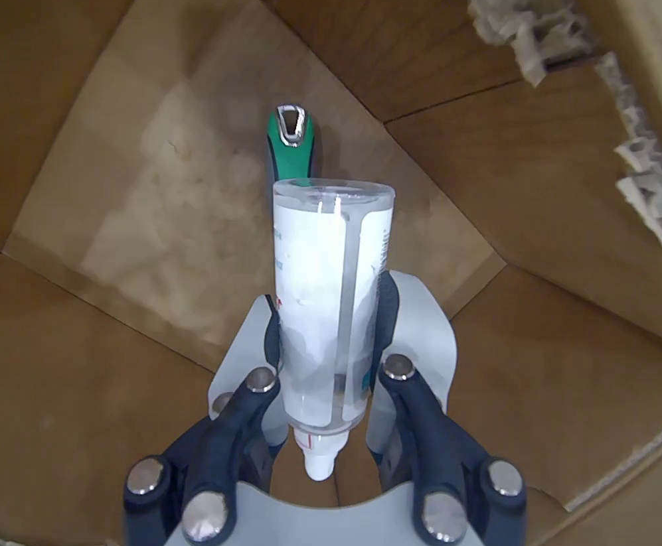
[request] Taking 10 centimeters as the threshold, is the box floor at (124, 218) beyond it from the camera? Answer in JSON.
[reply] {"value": true}
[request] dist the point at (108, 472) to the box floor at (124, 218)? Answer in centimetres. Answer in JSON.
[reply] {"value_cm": 14.1}
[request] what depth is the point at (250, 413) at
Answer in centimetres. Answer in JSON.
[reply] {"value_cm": 7.8}
